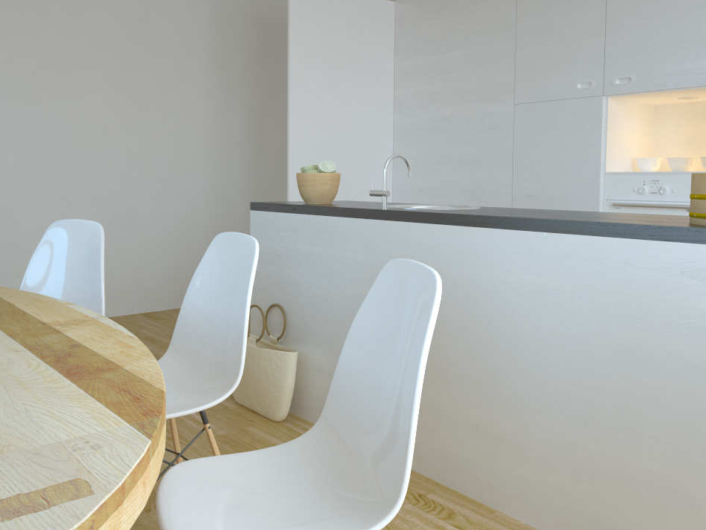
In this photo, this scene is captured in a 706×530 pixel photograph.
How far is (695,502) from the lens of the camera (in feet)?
5.52

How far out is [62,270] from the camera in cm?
253

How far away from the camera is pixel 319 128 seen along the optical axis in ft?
14.7

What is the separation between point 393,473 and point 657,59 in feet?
10.1

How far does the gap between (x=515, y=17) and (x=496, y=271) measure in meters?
2.56

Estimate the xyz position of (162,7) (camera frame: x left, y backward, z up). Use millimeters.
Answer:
(1499, -5049, 2021)

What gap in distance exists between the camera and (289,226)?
2.94 meters

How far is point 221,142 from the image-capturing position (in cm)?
551

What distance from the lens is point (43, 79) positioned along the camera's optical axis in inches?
180

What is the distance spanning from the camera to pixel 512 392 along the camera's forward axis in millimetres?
2084

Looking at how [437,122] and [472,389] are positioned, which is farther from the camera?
[437,122]

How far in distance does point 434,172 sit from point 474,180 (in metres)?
0.38

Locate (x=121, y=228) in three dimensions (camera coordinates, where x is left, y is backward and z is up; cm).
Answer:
(177, -505, 28)

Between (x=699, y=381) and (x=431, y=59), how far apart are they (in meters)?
3.43

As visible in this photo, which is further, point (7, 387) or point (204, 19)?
point (204, 19)

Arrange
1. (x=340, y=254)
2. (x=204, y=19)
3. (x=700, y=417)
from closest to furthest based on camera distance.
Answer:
(x=700, y=417), (x=340, y=254), (x=204, y=19)

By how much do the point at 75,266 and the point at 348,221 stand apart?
1.06 metres

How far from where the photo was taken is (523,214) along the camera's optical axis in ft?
7.12

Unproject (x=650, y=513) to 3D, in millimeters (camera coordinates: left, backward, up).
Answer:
(-788, -1774, -655)

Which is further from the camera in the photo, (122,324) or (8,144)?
(122,324)

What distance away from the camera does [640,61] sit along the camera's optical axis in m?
3.46

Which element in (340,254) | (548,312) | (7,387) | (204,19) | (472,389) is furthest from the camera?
(204,19)

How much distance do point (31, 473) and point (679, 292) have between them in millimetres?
1501
